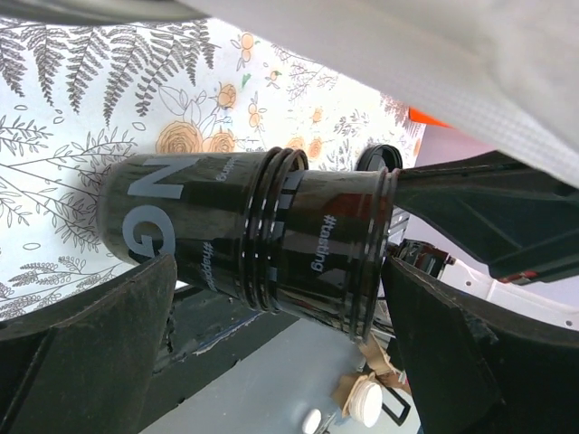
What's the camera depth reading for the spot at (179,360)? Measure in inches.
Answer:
It's roughly 12.7 inches from the lens.
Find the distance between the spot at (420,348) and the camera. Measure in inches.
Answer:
It's roughly 4.3 inches from the lens.
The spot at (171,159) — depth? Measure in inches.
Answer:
Approximately 7.7 inches.
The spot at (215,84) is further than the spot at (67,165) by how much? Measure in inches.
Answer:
2.6 inches more distance.
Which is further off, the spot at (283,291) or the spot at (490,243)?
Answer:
Probably the spot at (490,243).
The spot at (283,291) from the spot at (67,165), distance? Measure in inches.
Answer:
approx 5.3 inches
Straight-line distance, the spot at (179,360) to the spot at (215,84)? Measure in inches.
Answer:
Just about 9.4 inches.
